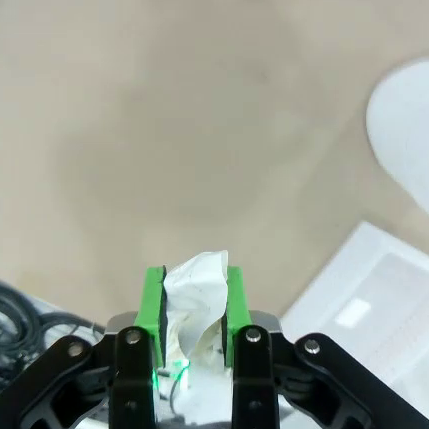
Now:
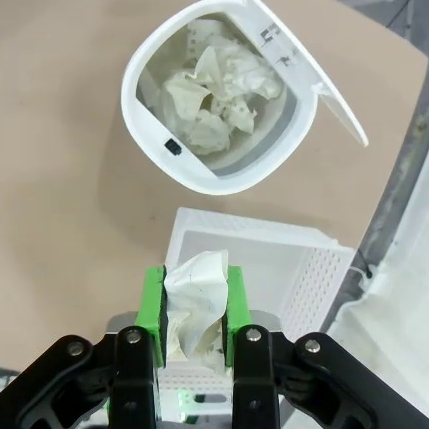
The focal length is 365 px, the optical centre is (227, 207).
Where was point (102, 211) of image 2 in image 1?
[295, 204]
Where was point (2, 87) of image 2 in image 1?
[245, 50]
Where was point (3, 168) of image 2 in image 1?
[213, 133]
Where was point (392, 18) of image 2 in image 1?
out of view
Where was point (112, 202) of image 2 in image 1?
[308, 198]
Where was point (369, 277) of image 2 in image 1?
hidden
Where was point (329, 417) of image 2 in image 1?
on the gripper
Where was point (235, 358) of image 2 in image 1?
on the gripper
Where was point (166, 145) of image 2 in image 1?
out of view
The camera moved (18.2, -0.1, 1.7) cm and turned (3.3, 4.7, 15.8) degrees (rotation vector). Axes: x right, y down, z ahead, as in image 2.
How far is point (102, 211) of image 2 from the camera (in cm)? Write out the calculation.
In image 1: (295, 204)
Lens distortion: too large to triangulate
Depth ≈ 39.0 cm
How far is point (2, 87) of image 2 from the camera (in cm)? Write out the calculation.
In image 1: (245, 50)
Lens distortion: too large to triangulate
Depth ≈ 30.8 cm
